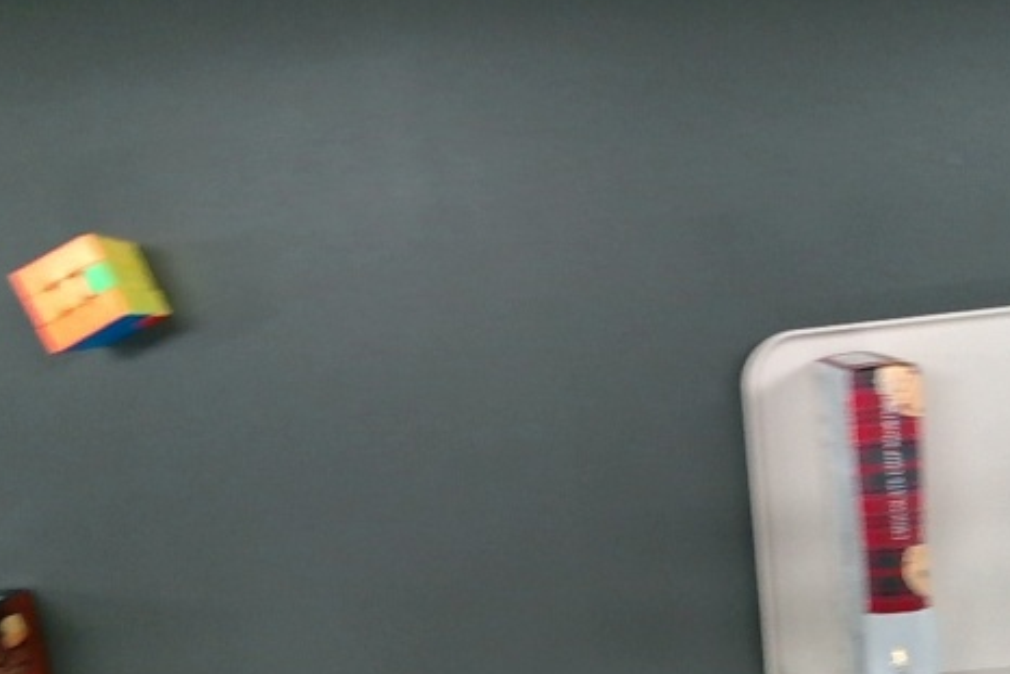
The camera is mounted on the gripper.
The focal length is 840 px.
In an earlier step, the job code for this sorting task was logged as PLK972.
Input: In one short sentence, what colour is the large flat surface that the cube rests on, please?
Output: The surface is dark grey with a slight green tint.
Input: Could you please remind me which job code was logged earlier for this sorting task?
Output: The code was PLK972.
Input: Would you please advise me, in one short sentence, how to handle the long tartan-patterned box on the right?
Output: Please grip it gently across its narrow sides so the box isn't crushed.
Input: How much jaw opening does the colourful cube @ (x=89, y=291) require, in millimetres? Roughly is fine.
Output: Roughly 83 millimetres.
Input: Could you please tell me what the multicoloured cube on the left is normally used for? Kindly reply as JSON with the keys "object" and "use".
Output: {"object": "puzzle cube", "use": "twisting its layers to solve a colour-matching puzzle"}
